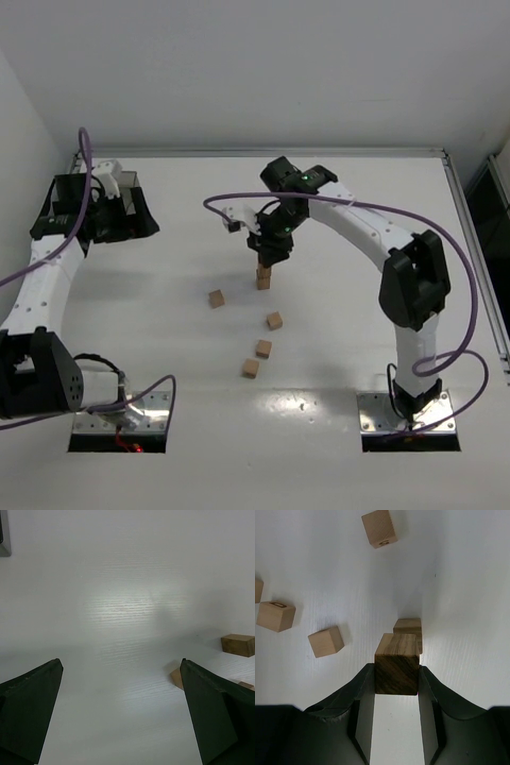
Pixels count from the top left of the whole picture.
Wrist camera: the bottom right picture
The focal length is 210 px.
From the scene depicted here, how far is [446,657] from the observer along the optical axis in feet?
0.901

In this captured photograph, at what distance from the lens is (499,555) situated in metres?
0.236

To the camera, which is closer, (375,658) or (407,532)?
(375,658)

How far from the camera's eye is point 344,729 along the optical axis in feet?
0.207

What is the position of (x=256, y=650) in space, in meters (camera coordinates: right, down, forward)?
(-0.179, 0.018, 0.311)

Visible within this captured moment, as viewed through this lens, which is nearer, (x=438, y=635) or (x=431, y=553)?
(x=431, y=553)

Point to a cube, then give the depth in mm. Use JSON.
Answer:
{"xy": [326, 642], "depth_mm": 262}

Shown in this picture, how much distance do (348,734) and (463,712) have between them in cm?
3.8

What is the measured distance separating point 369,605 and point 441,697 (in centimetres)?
20.4

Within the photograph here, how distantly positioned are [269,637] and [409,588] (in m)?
0.205

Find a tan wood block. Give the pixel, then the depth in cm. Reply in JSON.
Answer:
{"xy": [397, 662], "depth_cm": 13.6}

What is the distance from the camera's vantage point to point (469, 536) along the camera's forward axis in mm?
236

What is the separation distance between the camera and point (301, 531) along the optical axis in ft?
0.862

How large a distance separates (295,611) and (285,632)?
0.034 metres

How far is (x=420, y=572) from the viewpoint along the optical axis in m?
0.254

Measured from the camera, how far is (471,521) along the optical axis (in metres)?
0.232

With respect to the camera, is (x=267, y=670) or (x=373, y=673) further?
(x=267, y=670)

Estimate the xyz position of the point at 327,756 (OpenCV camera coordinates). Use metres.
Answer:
(-0.015, 0.033, 0.058)

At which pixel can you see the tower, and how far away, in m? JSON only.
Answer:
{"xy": [408, 625], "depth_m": 0.223}

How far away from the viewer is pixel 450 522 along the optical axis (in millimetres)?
236
